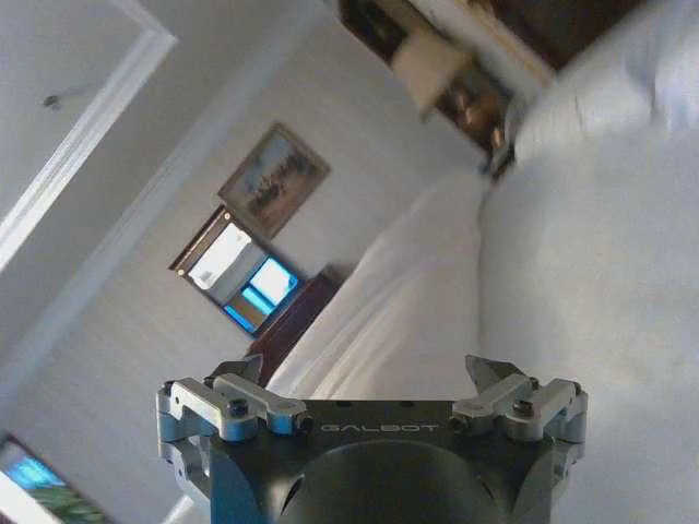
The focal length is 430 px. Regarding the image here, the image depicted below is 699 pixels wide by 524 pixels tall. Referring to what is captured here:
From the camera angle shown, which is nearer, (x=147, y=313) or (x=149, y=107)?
(x=149, y=107)

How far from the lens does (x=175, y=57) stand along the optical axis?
8.892ft

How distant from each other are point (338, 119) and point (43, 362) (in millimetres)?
3455

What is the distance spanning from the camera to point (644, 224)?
58.6 centimetres

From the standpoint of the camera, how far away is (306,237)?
363.2 centimetres

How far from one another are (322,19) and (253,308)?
2455 mm

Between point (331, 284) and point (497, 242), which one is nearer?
point (497, 242)

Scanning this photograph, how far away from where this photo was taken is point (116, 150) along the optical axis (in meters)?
2.906

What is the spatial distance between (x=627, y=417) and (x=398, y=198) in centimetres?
325.0

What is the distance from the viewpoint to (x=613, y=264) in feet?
1.895

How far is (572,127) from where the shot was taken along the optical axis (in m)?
1.181

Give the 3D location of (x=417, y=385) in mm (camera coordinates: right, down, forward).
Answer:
(90, 150, 531)

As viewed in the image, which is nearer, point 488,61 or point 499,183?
point 499,183

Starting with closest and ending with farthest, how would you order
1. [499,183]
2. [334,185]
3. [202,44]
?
[499,183] < [202,44] < [334,185]

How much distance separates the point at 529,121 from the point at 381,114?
215.3cm

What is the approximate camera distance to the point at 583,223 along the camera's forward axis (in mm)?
757

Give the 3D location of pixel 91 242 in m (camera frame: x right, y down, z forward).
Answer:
(-2.108, -0.181, 3.537)

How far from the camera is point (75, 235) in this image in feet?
10.721

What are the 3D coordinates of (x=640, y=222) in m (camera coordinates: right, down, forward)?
(0.417, -0.060, 0.602)

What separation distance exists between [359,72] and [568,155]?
2695 mm

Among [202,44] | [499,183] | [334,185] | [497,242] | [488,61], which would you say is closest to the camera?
[497,242]

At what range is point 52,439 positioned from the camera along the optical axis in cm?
397.1

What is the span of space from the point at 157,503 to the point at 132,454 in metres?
0.522
